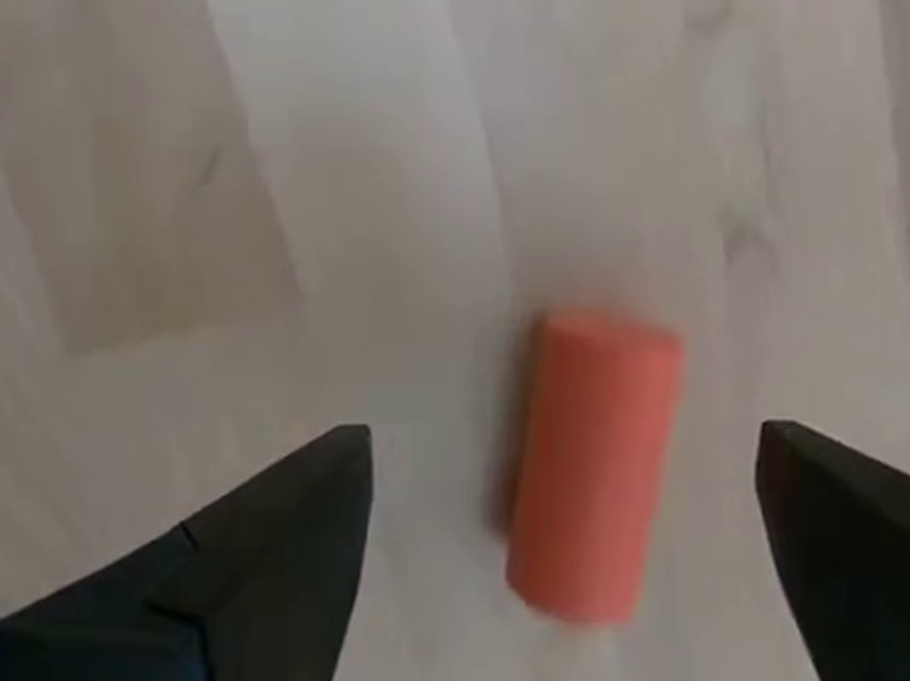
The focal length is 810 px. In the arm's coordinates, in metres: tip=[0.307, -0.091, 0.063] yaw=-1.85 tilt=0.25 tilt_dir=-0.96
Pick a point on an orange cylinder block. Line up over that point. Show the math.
Orange cylinder block: pixel (598, 462)
Spot straight below the gripper: (493, 348)
Error right in the picture: about 0.016 m
Error up in the picture: about -0.017 m
Picture right, in the arm's axes = (cos(yaw), sin(yaw)) = (cos(-1.85), sin(-1.85)) = (-0.276, -0.961)
Picture up, in the arm's axes = (-sin(yaw), cos(yaw)) = (0.961, -0.276)
Move = error right * picture right + error up * picture up = 0.016 * (-0.276, -0.961) + (-0.017) * (0.961, -0.276) = (-0.021, -0.011) m
Goal = tip + move = (0.307, -0.091) + (-0.021, -0.011) = (0.286, -0.102) m
Distance to move = sqrt((-0.021)^2 + (-0.011)^2) = 0.024 m
Lined up before the move (within 0.02 m)? 0.024 >= 0.02, so no
